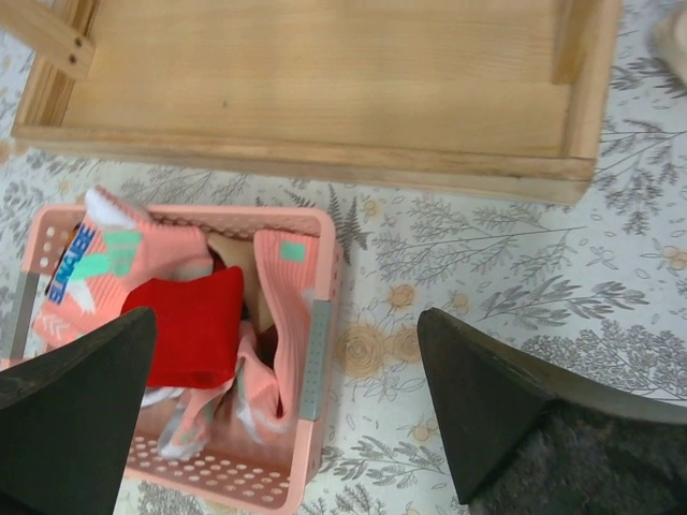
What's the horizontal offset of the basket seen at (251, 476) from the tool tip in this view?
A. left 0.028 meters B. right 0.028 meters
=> A
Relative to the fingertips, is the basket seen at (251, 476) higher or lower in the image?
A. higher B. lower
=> B
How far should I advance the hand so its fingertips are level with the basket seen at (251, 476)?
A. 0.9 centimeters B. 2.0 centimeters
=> B
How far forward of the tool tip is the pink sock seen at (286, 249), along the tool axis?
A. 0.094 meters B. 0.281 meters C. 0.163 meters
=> C
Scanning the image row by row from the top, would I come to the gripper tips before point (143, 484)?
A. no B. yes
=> B
